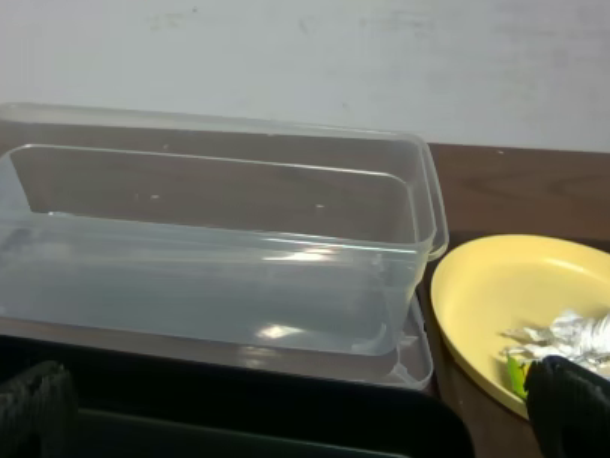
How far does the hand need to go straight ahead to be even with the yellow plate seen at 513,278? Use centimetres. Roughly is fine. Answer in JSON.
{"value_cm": 25}
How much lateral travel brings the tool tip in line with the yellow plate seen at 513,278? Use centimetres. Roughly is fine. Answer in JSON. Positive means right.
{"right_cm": 17}
